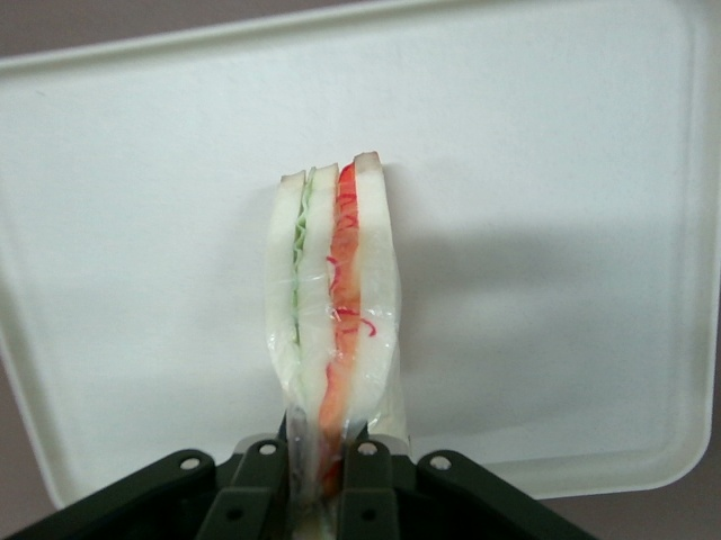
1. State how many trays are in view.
One tray
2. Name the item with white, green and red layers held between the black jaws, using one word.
Sandwich
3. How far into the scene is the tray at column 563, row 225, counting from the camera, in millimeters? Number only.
221
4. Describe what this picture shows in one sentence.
A black gripper holds a wrapped sandwich with green and red fillings over a white rectangular tray.
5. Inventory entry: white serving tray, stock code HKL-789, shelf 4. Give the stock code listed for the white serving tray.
The stock code is HKL-789.
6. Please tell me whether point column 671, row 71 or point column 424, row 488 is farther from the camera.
point column 671, row 71
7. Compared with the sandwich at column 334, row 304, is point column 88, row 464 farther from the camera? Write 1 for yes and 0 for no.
1
